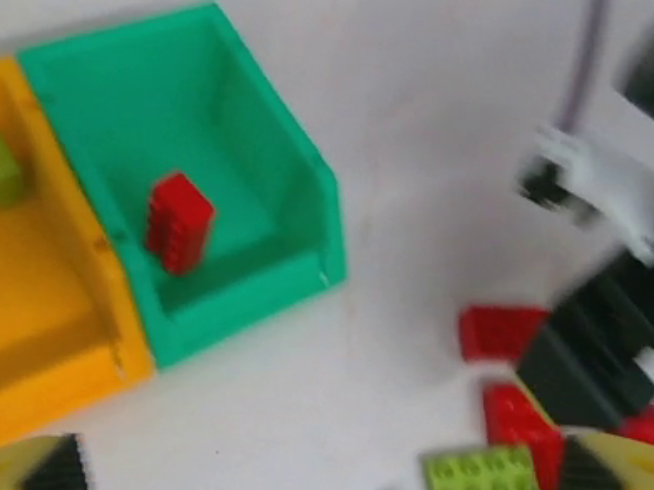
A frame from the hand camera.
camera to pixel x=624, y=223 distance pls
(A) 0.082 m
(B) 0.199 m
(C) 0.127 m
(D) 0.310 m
D
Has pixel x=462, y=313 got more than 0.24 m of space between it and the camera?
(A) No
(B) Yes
B
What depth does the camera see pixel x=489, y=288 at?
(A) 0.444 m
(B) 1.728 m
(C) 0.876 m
A
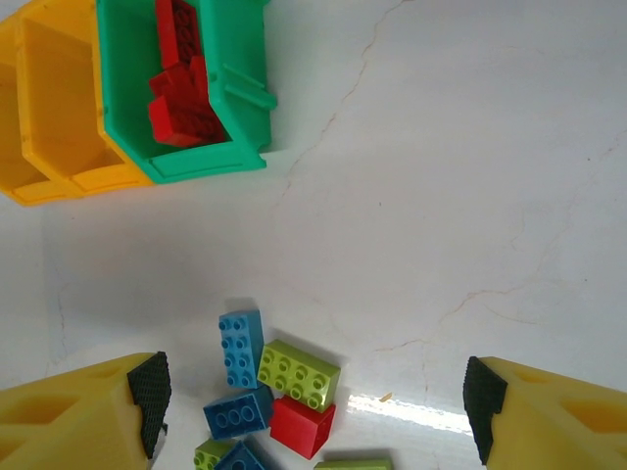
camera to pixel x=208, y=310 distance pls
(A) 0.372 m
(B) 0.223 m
A
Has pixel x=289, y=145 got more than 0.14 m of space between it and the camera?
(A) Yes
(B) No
A
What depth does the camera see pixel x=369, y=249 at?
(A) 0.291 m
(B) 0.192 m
A
